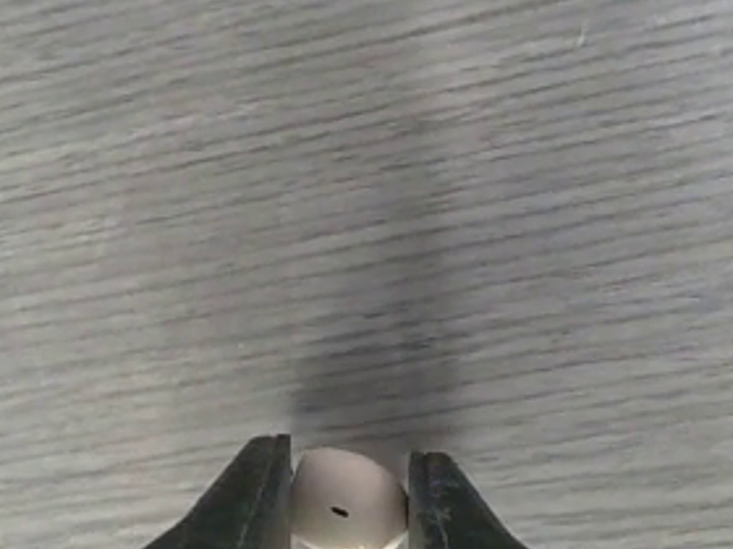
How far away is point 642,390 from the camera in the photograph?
0.145 meters

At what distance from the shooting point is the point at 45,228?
0.491 ft

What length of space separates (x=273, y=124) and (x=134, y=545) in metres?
0.074

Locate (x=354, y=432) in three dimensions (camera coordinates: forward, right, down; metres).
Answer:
(0.154, -0.002, 0.024)

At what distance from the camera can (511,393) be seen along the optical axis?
0.148 meters

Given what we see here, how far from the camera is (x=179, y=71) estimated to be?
14.0 centimetres

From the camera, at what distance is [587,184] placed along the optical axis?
137 mm

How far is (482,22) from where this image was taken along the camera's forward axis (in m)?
0.132

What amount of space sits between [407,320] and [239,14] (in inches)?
1.86

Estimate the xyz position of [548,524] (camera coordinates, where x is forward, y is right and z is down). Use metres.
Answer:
(0.155, 0.028, 0.038)

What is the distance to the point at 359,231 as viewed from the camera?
143 millimetres

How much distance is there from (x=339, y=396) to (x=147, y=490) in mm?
36

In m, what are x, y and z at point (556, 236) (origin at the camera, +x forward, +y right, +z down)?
(0.140, 0.026, -0.005)

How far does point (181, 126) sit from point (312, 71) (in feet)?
0.065

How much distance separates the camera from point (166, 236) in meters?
0.148

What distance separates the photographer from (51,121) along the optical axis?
14.4 cm

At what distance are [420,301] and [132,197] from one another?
0.043 m

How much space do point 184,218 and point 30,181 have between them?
2.3 centimetres
